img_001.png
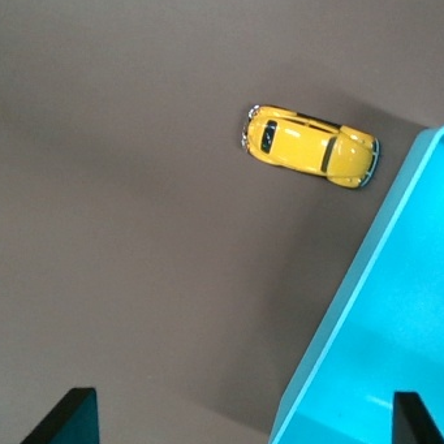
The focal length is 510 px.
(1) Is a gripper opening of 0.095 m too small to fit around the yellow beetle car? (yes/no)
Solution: No.
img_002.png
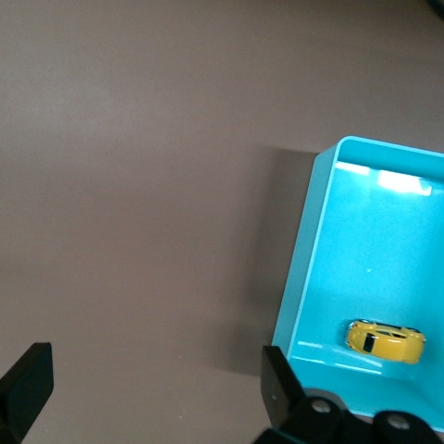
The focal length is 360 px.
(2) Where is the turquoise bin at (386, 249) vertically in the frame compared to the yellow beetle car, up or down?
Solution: Up.
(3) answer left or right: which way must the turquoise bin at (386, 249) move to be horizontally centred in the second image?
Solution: Left.
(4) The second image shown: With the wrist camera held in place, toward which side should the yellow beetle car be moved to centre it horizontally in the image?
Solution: Left.
